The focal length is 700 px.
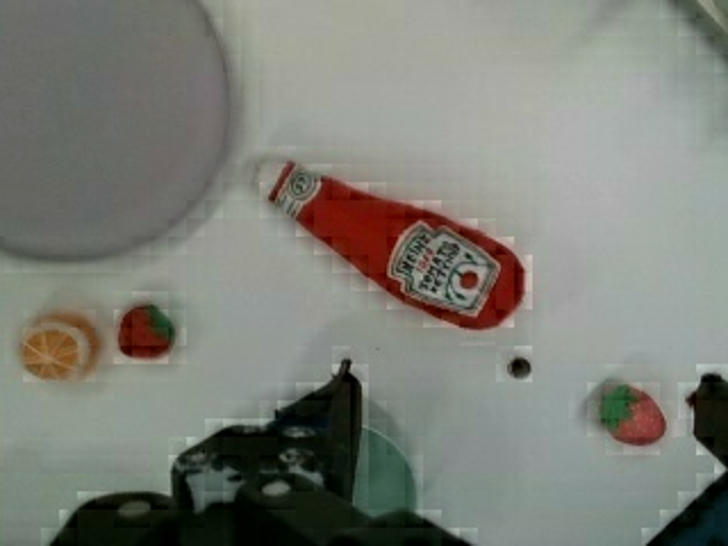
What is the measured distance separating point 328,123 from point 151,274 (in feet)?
0.52

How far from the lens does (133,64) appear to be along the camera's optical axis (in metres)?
0.44

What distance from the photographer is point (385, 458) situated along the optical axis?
0.50 m

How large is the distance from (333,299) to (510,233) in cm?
13.2

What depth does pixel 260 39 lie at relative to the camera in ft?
1.55

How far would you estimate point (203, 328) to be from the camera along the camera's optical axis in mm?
490

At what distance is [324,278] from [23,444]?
236 mm

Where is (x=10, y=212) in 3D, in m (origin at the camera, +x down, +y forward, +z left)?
(-0.039, 0.460, 0.227)

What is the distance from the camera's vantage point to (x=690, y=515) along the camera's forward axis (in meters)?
0.51

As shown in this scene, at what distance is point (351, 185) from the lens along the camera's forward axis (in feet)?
1.56

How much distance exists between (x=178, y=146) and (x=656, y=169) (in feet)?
1.07

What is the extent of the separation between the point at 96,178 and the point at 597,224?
1.107 ft

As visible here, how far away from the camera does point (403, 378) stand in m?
0.50

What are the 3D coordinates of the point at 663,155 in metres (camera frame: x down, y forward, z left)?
(-0.082, 0.484, -0.209)

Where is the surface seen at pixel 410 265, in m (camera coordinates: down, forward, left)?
(-0.005, 0.453, -0.030)

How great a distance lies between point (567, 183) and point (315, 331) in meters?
0.20

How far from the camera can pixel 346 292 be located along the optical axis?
0.49m

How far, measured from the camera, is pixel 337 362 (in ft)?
1.63
